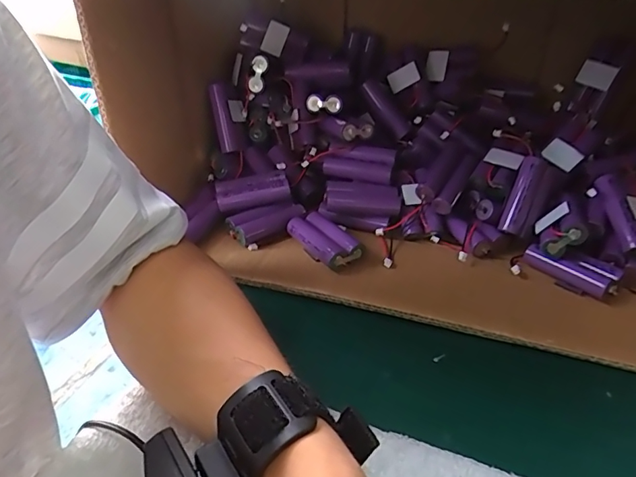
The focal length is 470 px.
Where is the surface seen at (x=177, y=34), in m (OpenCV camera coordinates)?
(-0.116, -0.168, 0.391)

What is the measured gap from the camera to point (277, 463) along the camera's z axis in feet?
0.600

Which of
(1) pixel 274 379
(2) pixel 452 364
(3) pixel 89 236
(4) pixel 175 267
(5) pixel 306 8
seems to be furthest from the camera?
(5) pixel 306 8

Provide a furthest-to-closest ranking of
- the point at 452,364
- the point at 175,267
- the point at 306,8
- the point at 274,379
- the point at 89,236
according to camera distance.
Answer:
the point at 306,8 > the point at 452,364 > the point at 175,267 > the point at 89,236 > the point at 274,379

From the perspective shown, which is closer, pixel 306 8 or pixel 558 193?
pixel 558 193

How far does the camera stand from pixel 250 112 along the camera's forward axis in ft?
1.565

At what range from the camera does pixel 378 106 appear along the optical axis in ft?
1.525

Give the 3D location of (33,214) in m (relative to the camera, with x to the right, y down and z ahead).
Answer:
(-0.135, -0.011, 0.226)

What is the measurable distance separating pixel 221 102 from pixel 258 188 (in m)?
0.098

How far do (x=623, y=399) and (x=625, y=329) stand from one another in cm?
5.8

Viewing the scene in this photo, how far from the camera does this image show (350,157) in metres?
0.449

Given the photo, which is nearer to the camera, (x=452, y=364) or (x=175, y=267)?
(x=175, y=267)

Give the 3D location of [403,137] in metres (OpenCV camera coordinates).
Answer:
(0.082, -0.098, 0.457)

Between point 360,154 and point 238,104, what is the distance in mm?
131

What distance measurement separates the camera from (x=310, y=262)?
0.396 m

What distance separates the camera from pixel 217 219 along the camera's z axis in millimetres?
452

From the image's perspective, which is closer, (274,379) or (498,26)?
(274,379)

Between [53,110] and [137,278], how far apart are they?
0.101 m

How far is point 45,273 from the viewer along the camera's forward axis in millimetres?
239

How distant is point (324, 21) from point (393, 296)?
31.1 centimetres

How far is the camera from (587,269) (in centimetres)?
36.3

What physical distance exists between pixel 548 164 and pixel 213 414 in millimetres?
346

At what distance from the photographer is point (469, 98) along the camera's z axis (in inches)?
17.79
